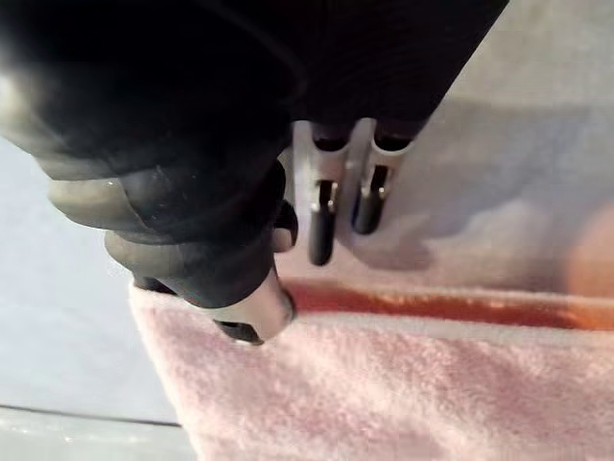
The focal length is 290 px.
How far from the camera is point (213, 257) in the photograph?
67 millimetres

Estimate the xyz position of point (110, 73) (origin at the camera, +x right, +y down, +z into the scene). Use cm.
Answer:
(-2.7, -2.4, 4.2)

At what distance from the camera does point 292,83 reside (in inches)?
2.45

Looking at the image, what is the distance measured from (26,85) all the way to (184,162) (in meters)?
0.024

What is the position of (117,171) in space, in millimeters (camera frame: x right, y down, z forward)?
(-34, -12, 53)

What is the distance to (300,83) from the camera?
65mm

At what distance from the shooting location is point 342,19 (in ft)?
0.197

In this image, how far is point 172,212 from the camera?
0.060 metres

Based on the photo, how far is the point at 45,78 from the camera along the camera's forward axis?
0.137 ft

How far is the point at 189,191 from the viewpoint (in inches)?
2.24

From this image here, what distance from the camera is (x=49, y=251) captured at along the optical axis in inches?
7.24

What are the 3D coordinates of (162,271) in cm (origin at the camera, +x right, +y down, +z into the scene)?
(-3.2, 0.8, 6.7)

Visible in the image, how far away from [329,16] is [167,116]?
0.039m

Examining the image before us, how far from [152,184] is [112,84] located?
18 millimetres

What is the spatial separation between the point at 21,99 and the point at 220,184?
0.032 meters

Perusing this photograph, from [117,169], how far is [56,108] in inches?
0.48

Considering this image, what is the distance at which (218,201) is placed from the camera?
61 mm
